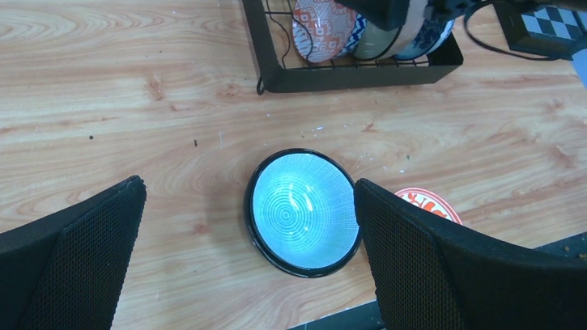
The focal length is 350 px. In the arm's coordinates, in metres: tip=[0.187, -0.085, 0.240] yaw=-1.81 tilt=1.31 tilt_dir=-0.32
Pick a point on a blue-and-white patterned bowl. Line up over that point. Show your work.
Blue-and-white patterned bowl: pixel (435, 31)
Spot straight below the gripper: (188, 249)
Offset right in the image ≈ 0.276 m
Offset up in the image ≈ 0.266 m
Image right, in the arm's axes = (cos(yaw), sin(yaw)) = (cos(-1.81), sin(-1.81)) = (-0.237, -0.972)
Image up, in the arm's axes = (-sin(yaw), cos(yaw)) = (0.972, -0.237)
Move = offset right * image right + offset up * image up = 0.276 * (-0.237, -0.972) + 0.266 * (0.972, -0.237) = (0.193, -0.331) m
Target = tip + move = (0.187, -0.085) + (0.193, -0.331) = (0.380, -0.416) m
Length of the move = sqrt(0.193^2 + (-0.331)^2) = 0.383 m
Lined up to begin with (within 0.02 m)? 0.383 >= 0.02, so no
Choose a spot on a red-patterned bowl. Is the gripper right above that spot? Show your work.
Red-patterned bowl: pixel (323, 19)
Spot straight below the gripper: (188, 249)
Offset right in the image ≈ 0.135 m
Offset up in the image ≈ 0.276 m
Image right, in the arm's axes = (cos(yaw), sin(yaw)) = (cos(-1.81), sin(-1.81)) = (-0.237, -0.972)
Image up, in the arm's axes = (-sin(yaw), cos(yaw)) = (0.972, -0.237)
Move = offset right * image right + offset up * image up = 0.135 * (-0.237, -0.972) + 0.276 * (0.972, -0.237) = (0.236, -0.197) m
Target = tip + move = (0.187, -0.085) + (0.236, -0.197) = (0.423, -0.282) m
Length of the move = sqrt(0.236^2 + (-0.197)^2) = 0.307 m
Lined up (within 0.02 m)? 0.307 >= 0.02, so no
